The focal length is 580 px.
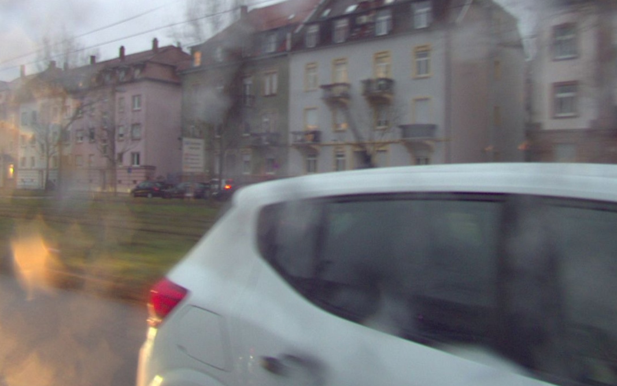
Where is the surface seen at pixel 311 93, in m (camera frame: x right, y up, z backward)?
(0.20, 7.95, -46.95)

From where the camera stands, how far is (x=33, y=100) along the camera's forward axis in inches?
2980

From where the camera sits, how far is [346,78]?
147 ft

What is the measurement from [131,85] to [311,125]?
2596 centimetres

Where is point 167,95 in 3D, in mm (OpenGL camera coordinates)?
(-15822, 10582, -63163)

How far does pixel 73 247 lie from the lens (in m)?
9.68

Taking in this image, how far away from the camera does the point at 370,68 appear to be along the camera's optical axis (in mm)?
43430

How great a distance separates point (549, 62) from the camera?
35631 millimetres

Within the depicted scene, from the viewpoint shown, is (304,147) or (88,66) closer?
(88,66)

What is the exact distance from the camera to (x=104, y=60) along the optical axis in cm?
3330

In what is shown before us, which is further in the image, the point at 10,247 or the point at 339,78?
the point at 339,78

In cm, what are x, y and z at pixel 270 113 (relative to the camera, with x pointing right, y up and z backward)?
(-337, 677, -4992)

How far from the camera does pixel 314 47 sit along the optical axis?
47.1 metres

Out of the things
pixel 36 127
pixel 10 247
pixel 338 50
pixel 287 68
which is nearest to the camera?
pixel 10 247

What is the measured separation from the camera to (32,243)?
408 inches

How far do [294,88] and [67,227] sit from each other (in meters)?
34.8

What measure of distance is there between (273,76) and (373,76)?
33.6 feet

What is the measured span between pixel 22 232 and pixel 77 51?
20961 millimetres

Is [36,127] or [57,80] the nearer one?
[57,80]

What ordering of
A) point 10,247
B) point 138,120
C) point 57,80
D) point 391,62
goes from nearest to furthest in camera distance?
point 10,247 < point 57,80 < point 391,62 < point 138,120

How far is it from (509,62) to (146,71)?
1449 inches

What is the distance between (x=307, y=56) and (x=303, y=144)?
289 inches

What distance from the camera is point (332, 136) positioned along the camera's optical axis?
45.7 metres
